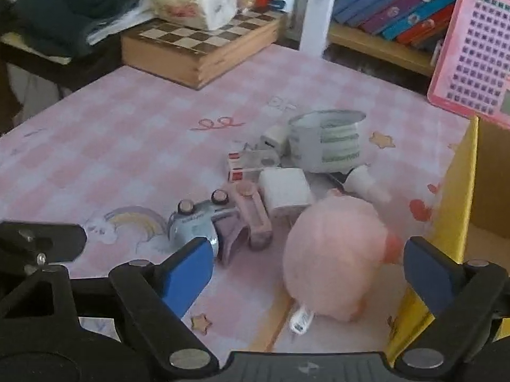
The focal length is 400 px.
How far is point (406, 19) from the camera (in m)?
0.684
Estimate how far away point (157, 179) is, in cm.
37.4
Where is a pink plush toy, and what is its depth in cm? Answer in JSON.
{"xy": [338, 242], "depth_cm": 25.8}
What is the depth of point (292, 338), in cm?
26.9
